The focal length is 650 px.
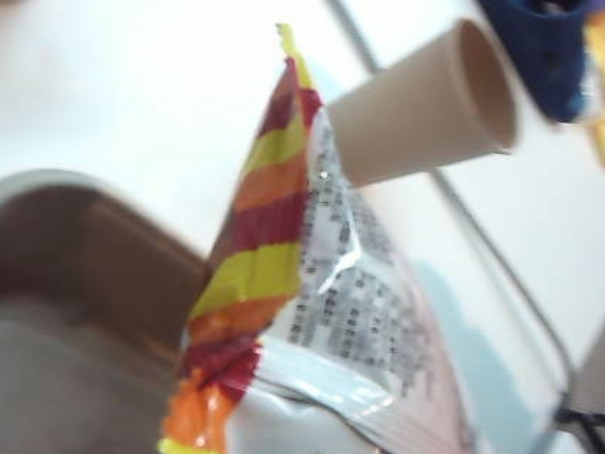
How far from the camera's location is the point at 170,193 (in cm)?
28.0

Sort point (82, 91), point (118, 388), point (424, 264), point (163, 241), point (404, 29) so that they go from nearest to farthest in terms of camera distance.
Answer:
point (163, 241) → point (118, 388) → point (82, 91) → point (424, 264) → point (404, 29)

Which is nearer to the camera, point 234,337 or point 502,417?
point 234,337

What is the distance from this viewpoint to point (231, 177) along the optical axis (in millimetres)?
313

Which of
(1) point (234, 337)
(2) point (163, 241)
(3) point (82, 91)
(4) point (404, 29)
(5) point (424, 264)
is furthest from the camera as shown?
(4) point (404, 29)

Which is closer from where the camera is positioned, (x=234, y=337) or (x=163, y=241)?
(x=234, y=337)

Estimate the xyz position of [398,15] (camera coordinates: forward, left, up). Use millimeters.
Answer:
(513, -73, 162)

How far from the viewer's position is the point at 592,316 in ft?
2.256

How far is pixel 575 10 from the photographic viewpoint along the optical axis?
2.175ft

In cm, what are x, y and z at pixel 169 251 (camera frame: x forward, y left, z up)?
(21.5, 4.4, -0.8)

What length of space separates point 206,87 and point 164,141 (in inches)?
1.80

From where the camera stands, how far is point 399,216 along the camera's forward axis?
0.431 meters

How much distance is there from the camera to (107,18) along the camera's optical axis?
0.280 meters

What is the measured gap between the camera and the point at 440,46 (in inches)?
12.67

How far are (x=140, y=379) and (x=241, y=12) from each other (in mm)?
208

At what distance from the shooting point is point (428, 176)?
0.478m

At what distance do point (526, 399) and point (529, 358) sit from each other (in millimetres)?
40

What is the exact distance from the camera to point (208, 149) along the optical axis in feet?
1.004

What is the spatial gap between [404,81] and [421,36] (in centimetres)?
22.2

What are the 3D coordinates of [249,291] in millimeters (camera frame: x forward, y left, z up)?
(112, 9, -11)

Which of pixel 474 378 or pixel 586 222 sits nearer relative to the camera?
pixel 474 378

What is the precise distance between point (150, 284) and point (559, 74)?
602 millimetres

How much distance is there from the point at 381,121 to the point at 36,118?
0.571ft
